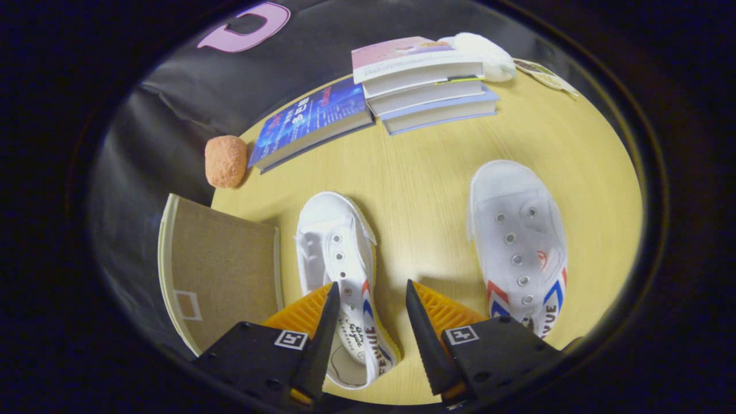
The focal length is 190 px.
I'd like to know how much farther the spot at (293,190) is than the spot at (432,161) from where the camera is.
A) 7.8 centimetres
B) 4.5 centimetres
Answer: A) 7.8 centimetres
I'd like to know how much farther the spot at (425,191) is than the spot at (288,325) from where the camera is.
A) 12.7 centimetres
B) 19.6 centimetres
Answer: A) 12.7 centimetres
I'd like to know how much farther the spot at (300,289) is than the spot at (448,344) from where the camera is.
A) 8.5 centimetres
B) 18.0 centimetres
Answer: B) 18.0 centimetres
